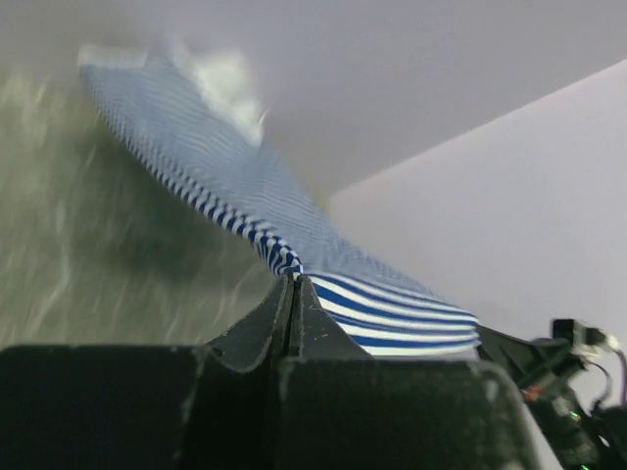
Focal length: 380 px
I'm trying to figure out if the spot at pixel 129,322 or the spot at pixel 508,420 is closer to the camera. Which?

The spot at pixel 508,420

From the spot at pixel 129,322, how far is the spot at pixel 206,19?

Roughly 38.5 centimetres

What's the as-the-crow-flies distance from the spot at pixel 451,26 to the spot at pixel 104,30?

Roughly 45.2 centimetres

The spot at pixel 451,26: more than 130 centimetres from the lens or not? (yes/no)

No

